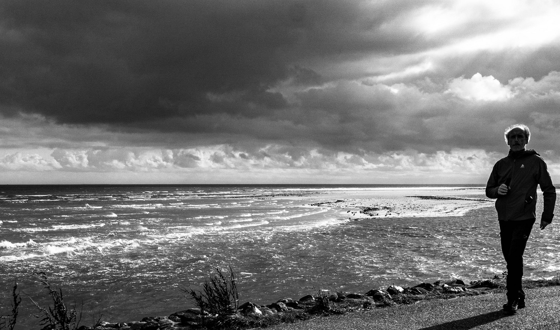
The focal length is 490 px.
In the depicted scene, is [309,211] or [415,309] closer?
[415,309]

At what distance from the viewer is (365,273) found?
14884 millimetres

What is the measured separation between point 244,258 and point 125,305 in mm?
6998

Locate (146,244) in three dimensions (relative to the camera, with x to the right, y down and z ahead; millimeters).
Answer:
(-6206, 3708, 22698)

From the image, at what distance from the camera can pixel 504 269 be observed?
15077mm

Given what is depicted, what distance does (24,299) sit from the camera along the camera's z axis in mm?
12805

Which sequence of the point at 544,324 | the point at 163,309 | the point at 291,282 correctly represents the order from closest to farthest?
the point at 544,324 < the point at 163,309 < the point at 291,282

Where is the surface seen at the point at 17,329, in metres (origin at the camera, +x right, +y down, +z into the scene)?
(-5.31, 3.34, 9.91)

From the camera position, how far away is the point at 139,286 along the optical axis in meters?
13.8

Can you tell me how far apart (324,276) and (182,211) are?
115ft

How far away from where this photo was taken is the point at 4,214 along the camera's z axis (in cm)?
4539

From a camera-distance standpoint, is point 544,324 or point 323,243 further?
point 323,243

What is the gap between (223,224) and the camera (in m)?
32.5

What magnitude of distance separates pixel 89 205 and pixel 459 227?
4629 cm

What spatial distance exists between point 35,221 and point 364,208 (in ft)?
101

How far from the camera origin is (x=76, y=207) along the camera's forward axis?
58215 millimetres

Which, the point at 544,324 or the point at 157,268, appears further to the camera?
the point at 157,268

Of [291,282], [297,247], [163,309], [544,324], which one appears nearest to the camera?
[544,324]

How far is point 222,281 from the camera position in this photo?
1471 centimetres

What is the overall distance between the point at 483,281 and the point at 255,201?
6497 cm

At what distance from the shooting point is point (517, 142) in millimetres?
6418

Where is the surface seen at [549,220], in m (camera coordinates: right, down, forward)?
(3.37, 0.70, 6.07)

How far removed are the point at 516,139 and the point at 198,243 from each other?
718 inches
